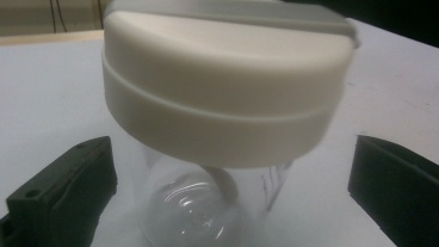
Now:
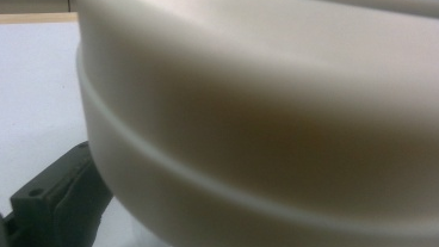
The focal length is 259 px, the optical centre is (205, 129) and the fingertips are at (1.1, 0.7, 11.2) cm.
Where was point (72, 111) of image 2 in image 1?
[72, 117]
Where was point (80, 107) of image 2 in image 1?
[80, 114]
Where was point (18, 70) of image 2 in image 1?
[22, 85]
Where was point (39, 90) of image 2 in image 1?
[43, 100]
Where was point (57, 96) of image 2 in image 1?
[59, 104]
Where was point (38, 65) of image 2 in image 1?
[40, 79]
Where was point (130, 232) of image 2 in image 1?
[132, 202]
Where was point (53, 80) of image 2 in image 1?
[53, 91]
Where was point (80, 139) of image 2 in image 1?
[79, 139]
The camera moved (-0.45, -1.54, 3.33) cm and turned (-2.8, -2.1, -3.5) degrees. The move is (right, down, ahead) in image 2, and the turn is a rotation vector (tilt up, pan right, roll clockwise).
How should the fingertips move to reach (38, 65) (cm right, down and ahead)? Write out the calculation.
In image 1: (40, 79)
Lens distortion: small
Without the rotation = (40, 79) rotated by (2.8, 2.1, 3.5) degrees = (55, 57)
Shift in x = 55 - 38 = 17 px
Pixels from centre = 55 - 205 = -150 px
Depth = (focal length · move right - pixels from centre · move ahead) / shift = (259 · (-0.45) - (-150) · 3.33) / 17 = (-116.55 - (-499.5)) / 17 = 382.95 / 17 = 22.5 cm
Right of the camera ≈ -14.6 cm
Down from the camera ≈ -5.7 cm
From the fingertips = (right, down, depth) - fingertips = (-14.6, -5.7, 22.5) - (1.1, 0.7, 11.2) = (-15.7, -6.4, 11.3) cm
Between the fingers? no
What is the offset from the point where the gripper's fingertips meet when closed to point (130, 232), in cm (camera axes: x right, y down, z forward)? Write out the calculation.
In image 1: (132, 202)
Lens distortion: small
Without the rotation = (132, 202) rotated by (2.8, 2.1, 3.5) degrees = (139, 184)
Shift in y = 184 - 232 = -48 px
Pixels from centre = 184 - 129 = 55 px
Depth = (focal length · move down - pixels from centre · move ahead) / shift = (259 · (-1.54) - 55 · 3.33) / (-48) = (-398.86 - 183.15) / (-48) = -582.01 / (-48) = 12.1 cm
Right of the camera = (x - centre x) · depth / focal length = (130 - 205) · 12.1 / 259 = -3.5 cm
Down from the camera = (y - centre y) · depth / focal length = (232 - 129) · 12.1 / 259 = 4.8 cm
From the fingertips = (right, down, depth) - fingertips = (-3.5, 4.8, 12.1) - (1.1, 0.7, 11.2) = (-4.6, 4.1, 0.9) cm
Between the fingers? no
